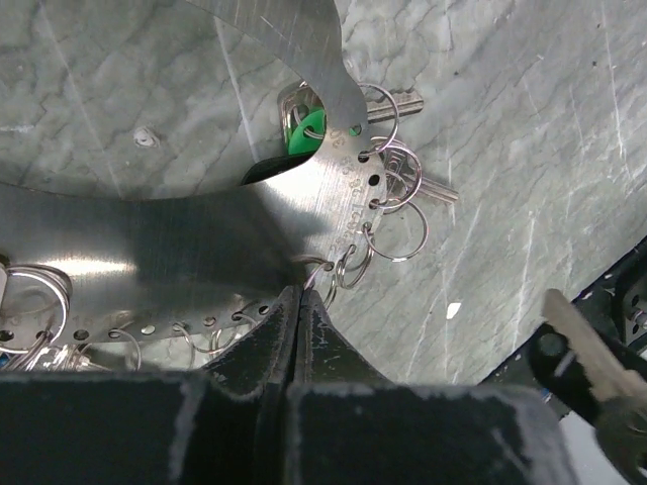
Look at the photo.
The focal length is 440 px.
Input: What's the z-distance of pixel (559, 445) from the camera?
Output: 3.2 centimetres
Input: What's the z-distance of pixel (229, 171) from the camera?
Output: 13.4 centimetres
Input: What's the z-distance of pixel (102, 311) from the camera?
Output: 13.6 centimetres
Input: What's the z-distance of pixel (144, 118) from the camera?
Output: 11.7 centimetres
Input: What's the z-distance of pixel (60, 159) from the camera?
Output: 11.2 centimetres
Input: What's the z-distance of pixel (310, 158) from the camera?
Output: 13.9 centimetres
